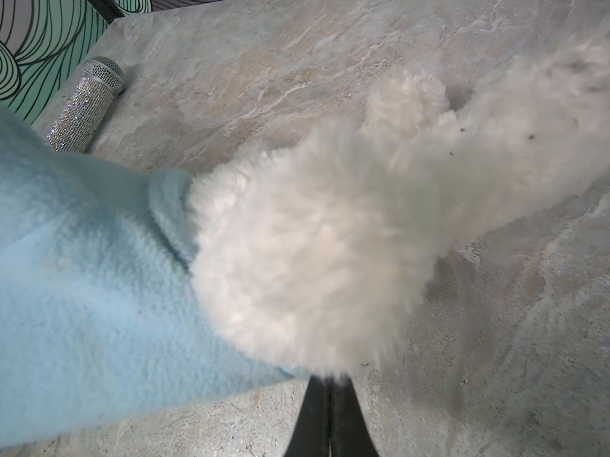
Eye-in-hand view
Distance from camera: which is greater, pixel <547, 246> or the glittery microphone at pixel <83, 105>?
Between pixel <547, 246> and the glittery microphone at pixel <83, 105>, the one lying at greater depth is the glittery microphone at pixel <83, 105>.
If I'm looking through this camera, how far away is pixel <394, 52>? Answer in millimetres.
The image puts pixel <394, 52> at a depth of 283 millimetres.
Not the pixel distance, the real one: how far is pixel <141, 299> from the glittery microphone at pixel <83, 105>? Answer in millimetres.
A string stretched from pixel <141, 299> to the glittery microphone at pixel <83, 105> would measure 451 millimetres.
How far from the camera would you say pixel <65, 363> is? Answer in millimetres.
From the viewpoint of this photo, pixel <65, 363> is 98 millimetres away.
